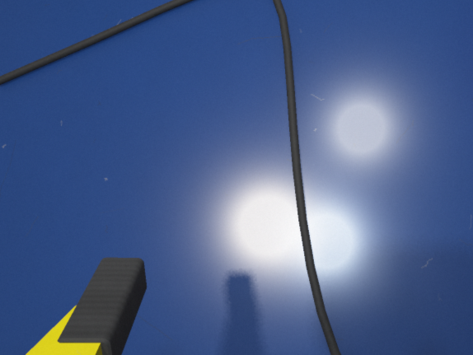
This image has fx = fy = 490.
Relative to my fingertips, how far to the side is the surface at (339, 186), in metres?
Right 0.017 metres

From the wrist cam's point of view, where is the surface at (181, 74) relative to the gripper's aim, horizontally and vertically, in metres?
Left 0.060 metres, up 0.013 metres

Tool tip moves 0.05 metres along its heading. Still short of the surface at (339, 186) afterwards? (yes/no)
Yes

